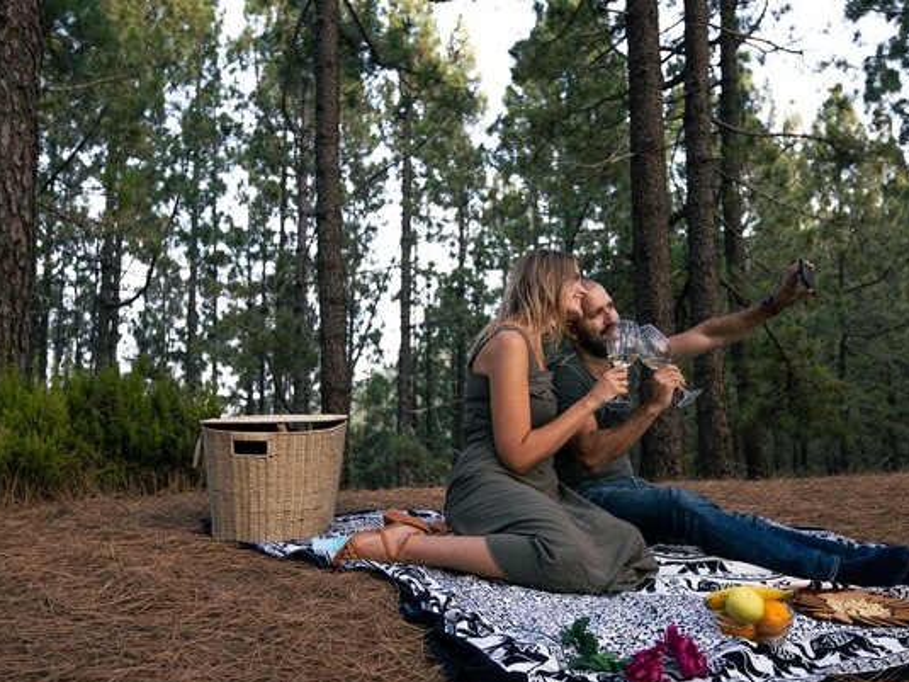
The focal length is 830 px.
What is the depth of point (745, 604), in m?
2.084
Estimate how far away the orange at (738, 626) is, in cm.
211.7
